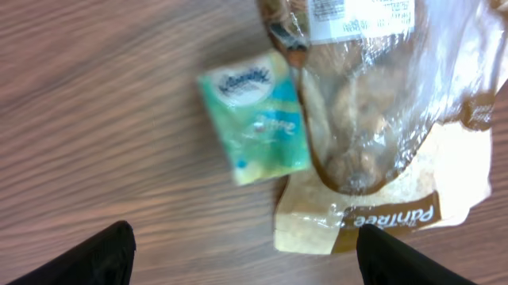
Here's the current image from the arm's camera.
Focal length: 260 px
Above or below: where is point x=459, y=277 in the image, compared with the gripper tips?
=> below
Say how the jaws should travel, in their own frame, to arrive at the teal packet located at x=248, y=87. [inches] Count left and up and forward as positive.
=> [0.1, 1.5, 2.8]
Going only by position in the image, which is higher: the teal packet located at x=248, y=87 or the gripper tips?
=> the teal packet located at x=248, y=87
